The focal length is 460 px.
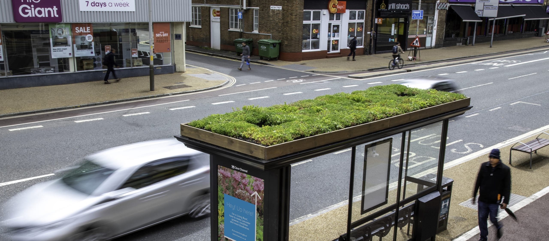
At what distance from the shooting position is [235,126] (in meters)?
5.77

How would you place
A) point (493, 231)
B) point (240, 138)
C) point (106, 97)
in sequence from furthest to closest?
1. point (106, 97)
2. point (493, 231)
3. point (240, 138)

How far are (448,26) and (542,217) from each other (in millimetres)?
36850

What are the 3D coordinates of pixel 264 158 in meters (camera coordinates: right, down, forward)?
(-0.12, 0.42, 5.14)

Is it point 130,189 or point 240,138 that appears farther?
point 130,189

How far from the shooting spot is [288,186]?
5.62 meters

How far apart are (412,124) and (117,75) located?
19.1 metres

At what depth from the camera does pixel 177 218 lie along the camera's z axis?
8.55m

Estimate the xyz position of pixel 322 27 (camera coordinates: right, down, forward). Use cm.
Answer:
(329, -640, 3192)

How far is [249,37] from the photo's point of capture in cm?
3397

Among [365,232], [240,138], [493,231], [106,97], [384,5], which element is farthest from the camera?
[384,5]

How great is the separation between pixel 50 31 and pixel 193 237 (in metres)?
16.7

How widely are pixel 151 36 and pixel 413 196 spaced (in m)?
16.2

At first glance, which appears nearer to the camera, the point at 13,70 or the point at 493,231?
the point at 493,231

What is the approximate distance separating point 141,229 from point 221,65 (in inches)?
877

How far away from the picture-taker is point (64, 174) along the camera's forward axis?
27.0 ft

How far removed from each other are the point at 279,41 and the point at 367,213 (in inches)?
991

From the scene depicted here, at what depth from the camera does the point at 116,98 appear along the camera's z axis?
18875mm

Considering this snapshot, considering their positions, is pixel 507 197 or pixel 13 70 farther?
pixel 13 70

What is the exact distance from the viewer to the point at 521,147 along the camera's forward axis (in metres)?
11.9

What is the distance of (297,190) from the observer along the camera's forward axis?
30.1 ft

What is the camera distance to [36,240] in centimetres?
676

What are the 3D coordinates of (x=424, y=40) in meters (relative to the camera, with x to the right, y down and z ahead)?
(12.83, -6.79, 39.44)
